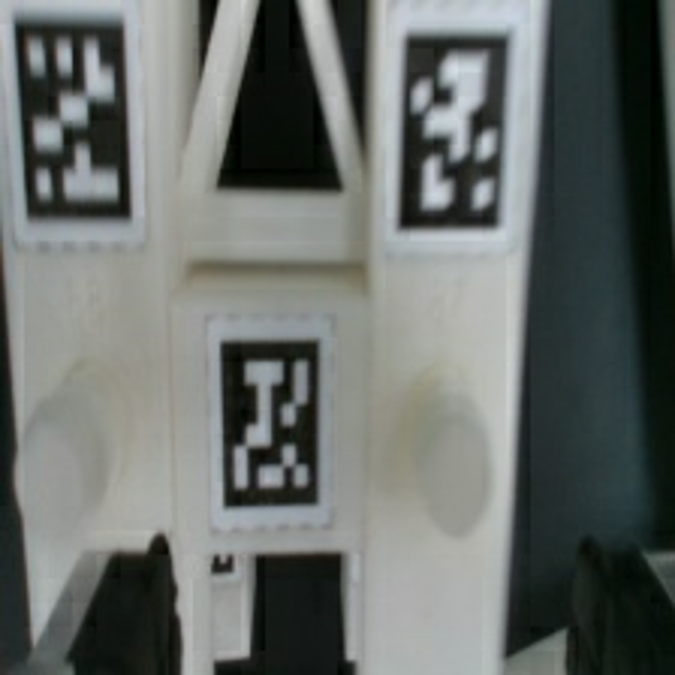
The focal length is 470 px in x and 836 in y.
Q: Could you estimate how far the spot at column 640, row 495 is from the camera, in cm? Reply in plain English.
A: The camera sees the spot at column 640, row 495 at a depth of 20.8 cm.
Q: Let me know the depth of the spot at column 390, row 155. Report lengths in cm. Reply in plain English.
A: In camera coordinates, the spot at column 390, row 155 has a depth of 9.0 cm.
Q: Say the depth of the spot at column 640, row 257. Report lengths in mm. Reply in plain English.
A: The spot at column 640, row 257 has a depth from the camera of 195 mm.
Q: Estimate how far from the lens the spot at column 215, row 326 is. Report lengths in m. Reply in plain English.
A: The spot at column 215, row 326 has a depth from the camera of 0.095 m.
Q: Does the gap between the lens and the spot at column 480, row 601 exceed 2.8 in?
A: yes
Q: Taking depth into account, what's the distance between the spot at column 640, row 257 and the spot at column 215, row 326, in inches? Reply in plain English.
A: Between the spot at column 640, row 257 and the spot at column 215, row 326, the distance is 7.0 in.
